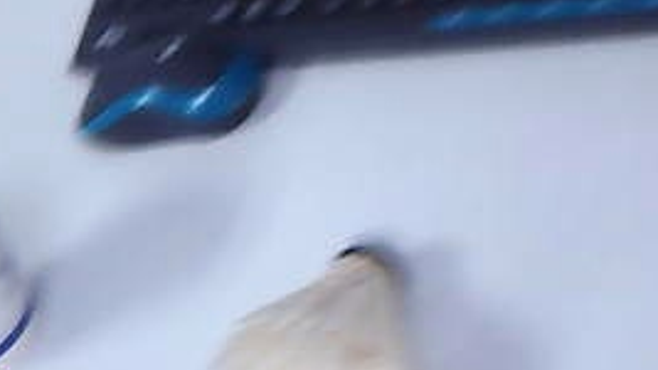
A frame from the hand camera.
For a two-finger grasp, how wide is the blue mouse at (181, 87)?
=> About 4.4 cm, judging by the image.
